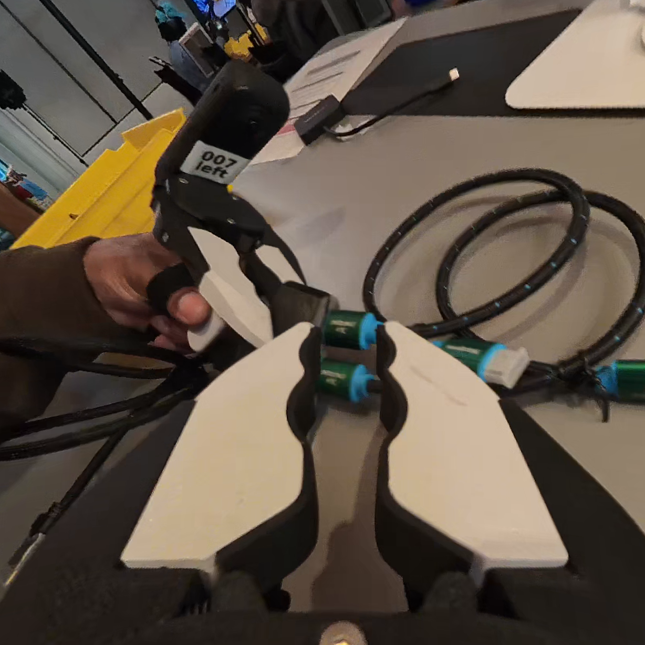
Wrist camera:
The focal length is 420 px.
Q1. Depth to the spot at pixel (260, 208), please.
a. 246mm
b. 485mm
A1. b

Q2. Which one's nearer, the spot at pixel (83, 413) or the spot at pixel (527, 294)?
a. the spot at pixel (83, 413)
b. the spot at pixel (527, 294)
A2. b

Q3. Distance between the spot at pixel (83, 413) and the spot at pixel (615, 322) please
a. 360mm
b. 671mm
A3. a

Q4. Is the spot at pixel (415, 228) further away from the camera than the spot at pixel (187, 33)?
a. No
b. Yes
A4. a

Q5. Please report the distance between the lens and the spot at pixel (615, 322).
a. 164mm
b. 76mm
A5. a

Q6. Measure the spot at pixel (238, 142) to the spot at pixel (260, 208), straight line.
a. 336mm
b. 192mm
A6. b

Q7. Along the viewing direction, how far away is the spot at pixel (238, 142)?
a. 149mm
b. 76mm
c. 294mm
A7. c

